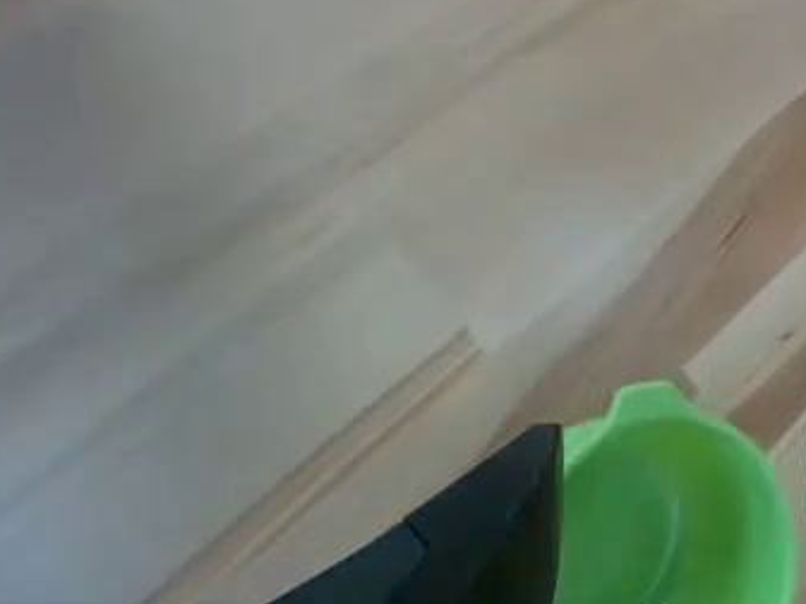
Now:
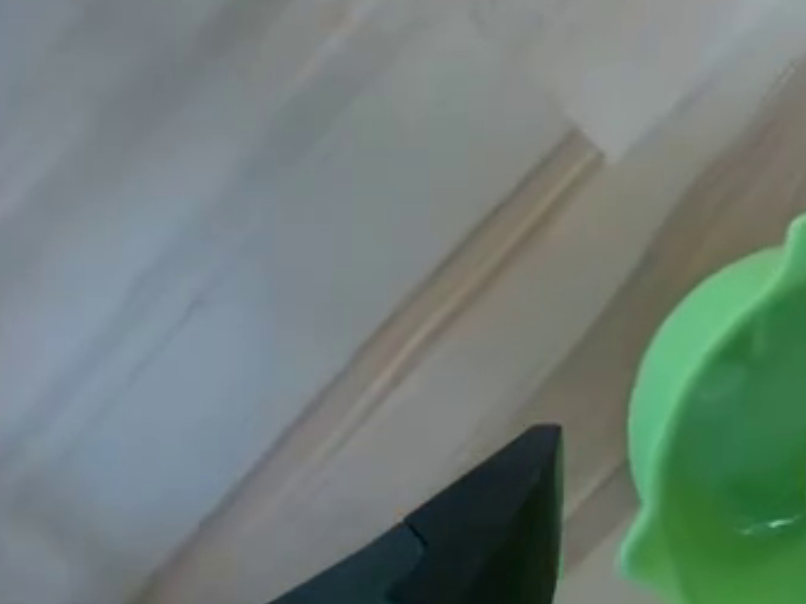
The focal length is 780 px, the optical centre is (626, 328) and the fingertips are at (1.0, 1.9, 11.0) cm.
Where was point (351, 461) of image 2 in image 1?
[258, 573]
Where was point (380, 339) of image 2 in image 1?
[300, 471]
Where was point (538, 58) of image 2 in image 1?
[447, 279]
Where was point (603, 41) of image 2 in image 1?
[490, 274]
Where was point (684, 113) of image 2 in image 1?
[539, 326]
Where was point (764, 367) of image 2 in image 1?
[585, 506]
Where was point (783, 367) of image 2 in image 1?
[598, 505]
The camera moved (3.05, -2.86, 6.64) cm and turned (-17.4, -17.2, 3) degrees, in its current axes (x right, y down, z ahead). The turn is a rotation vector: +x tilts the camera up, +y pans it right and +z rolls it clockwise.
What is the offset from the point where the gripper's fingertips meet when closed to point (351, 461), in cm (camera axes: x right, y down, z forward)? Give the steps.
Same point in image 1: (258, 573)
Lens distortion: small
Without the rotation = (258, 573) rotated by (17.4, 17.2, -3) degrees = (532, 328)
Parallax in x = 532 − 351 = 181 px
Pixels from centre = 532 − 626 = -94 px
Depth = (focal length × move right − pixels from centre × move ahead) / parallax = (780 × 3.05 − (-94) × 6.64) / 181 = (2379 − (-624.16)) / 181 = 3003.16 / 181 = 16.6 cm
Right of the camera = (x − centre x) × depth / focal length = (351 − 626) × 16.6 / 780 = -5.9 cm
Down from the camera = (y − centre y) × depth / focal length = (461 − 328) × 16.6 / 780 = 2.8 cm
Offset = (right, down, depth) − fingertips = (-5.9, 2.8, 16.6) − (1.0, 1.9, 11.0) = (-6.9, 0.9, 5.6) cm
Between the fingers? no
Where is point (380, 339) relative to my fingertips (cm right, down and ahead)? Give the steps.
Same point in image 1: (300, 471)
Lens distortion: small
Without the rotation = (300, 471) rotated by (17.4, 17.2, -3) degrees = (556, 238)
Parallax in x = 556 − 380 = 176 px
Pixels from centre = 556 − 626 = -70 px
Depth = (focal length × move right − pixels from centre × move ahead) / parallax = (780 × 3.05 − (-70) × 6.64) / 176 = (2379 − (-464.8)) / 176 = 2843.8 / 176 = 16.2 cm
Right of the camera = (x − centre x) × depth / focal length = (380 − 626) × 16.2 / 780 = -5.1 cm
Down from the camera = (y − centre y) × depth / focal length = (339 − 328) × 16.2 / 780 = 0.2 cm
Offset = (right, down, depth) − fingertips = (-5.1, 0.2, 16.2) − (1.0, 1.9, 11.0) = (-6.1, -1.7, 5.2) cm
Between the fingers? no
